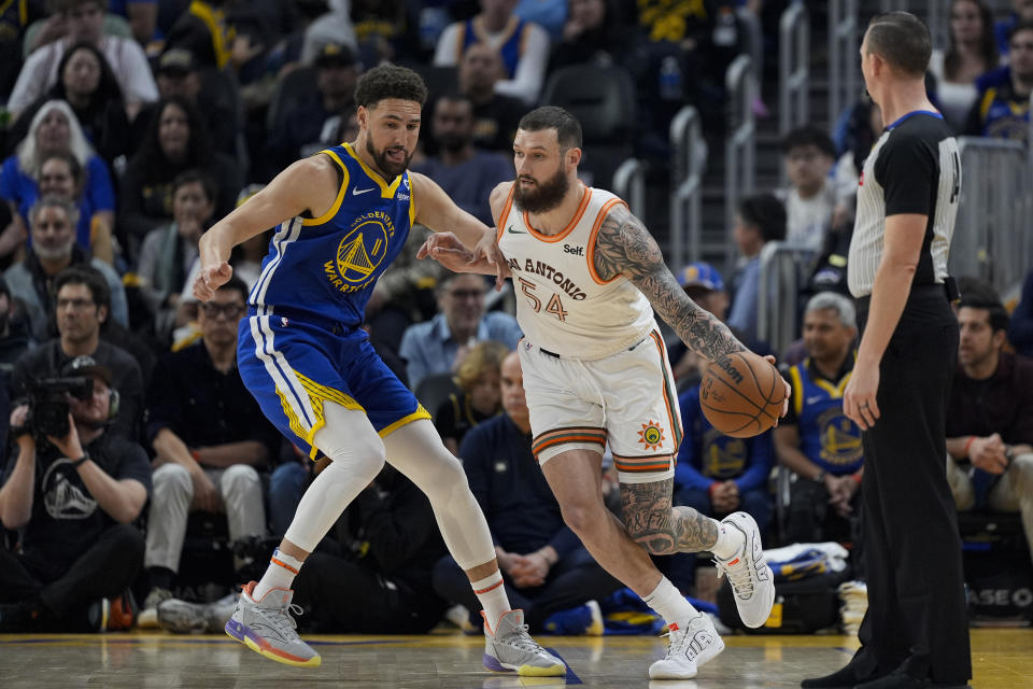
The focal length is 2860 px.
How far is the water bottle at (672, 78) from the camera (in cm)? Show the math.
Edges: (671, 55), (671, 101)
True size: about 39.6 cm
Size in the image = 101 - 55 = 46 px
Distance from the camera = focal length * true size / size in the image = 2860 * 39.6 / 46 = 2462.1 cm
